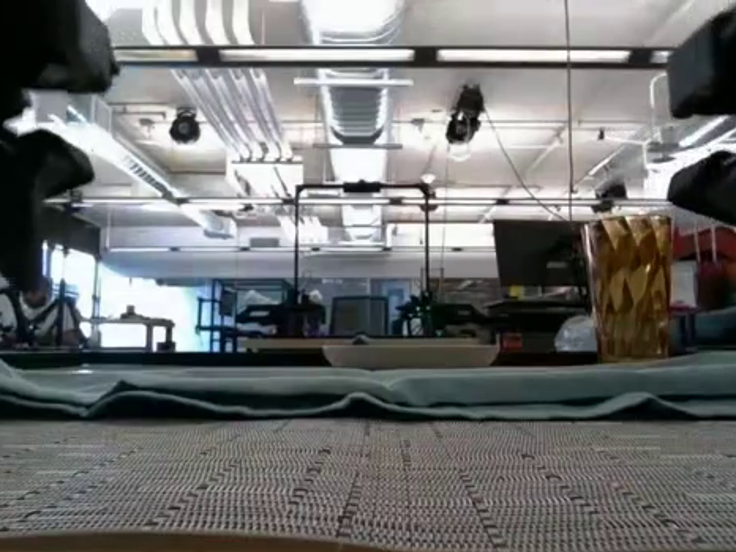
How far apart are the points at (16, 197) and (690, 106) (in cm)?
34.3
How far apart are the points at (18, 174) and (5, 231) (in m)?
0.032
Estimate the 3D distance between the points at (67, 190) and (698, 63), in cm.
36.1
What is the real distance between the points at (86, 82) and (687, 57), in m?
0.299
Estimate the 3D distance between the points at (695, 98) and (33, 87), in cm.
32.9
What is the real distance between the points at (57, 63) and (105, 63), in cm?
2.3
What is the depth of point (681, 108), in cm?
25.1
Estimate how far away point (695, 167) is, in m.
0.304
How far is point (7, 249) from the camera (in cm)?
26.0
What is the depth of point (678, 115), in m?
0.263
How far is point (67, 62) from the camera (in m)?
0.248
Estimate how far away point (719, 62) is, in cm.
22.5
